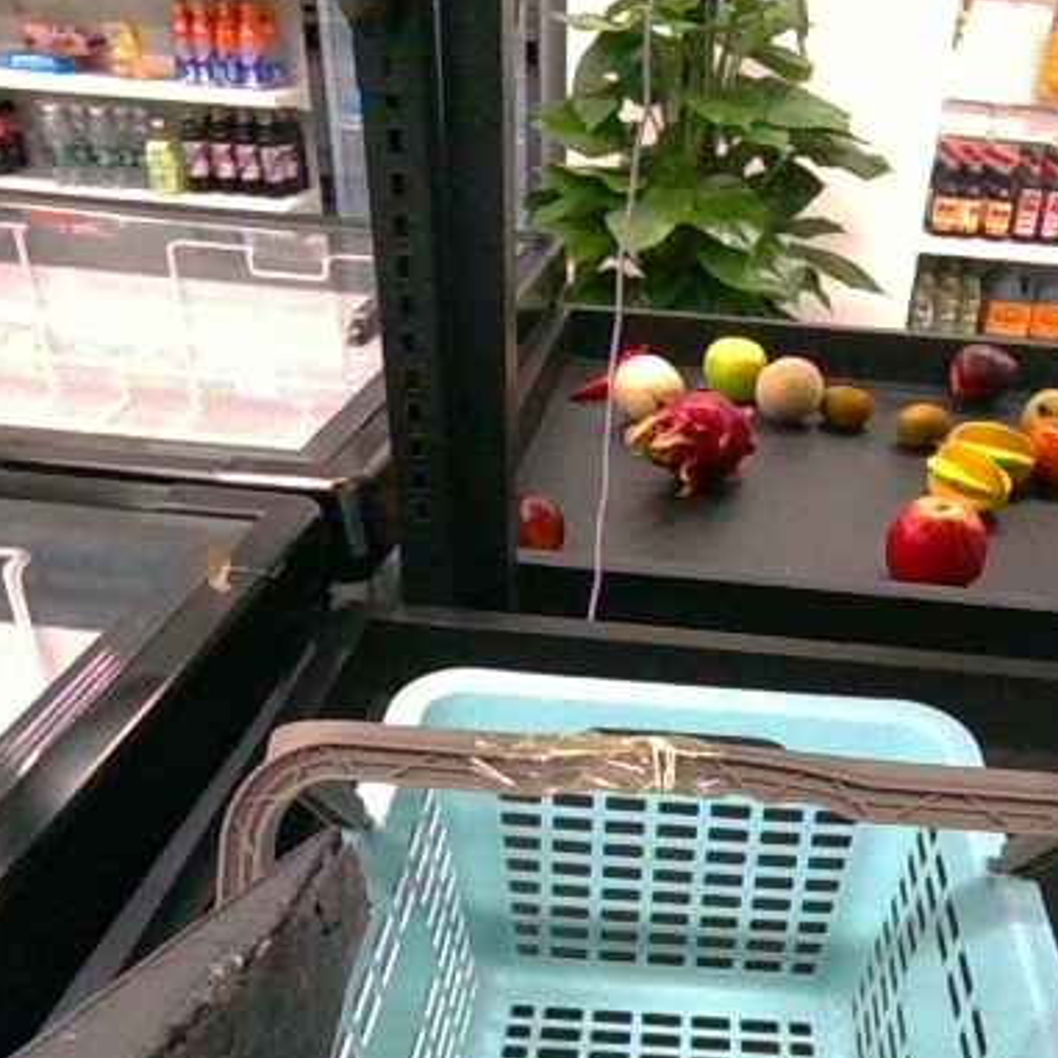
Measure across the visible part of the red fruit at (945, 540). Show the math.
Real size ≈ 9.5 cm
Opposite edges: (887, 540), (987, 540)
Size in the image = 987 − 887 = 100 px
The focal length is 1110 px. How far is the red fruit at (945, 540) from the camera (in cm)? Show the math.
Distance from the camera = focal length × real size / size in the image = 1110 × 9.5 / 100 = 105.5 cm
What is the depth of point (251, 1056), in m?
0.08
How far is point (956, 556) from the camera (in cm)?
105.8
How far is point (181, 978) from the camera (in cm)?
7.6
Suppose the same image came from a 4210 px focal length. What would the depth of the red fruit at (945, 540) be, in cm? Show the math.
Distance from the camera = focal length × real size / size in the image = 4210 × 9.5 / 100 = 399.9 cm
